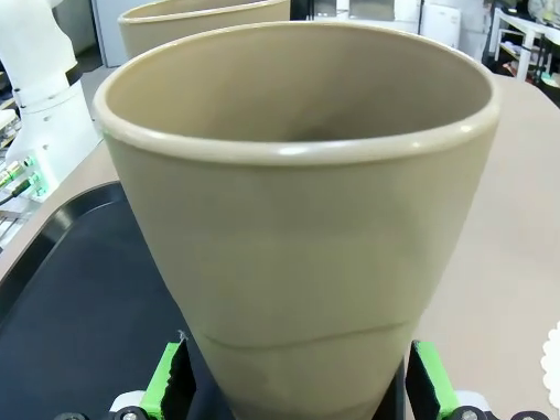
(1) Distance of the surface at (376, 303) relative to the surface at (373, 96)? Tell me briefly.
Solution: The real-world distance between the surface at (373, 96) and the surface at (376, 303) is approximately 6.9 centimetres.
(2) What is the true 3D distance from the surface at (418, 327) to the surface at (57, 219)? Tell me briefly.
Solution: Measured in 3D, the distance from the surface at (418, 327) to the surface at (57, 219) is 27.6 centimetres.
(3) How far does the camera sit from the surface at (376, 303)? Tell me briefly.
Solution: The camera sees the surface at (376, 303) at a depth of 7.0 centimetres.
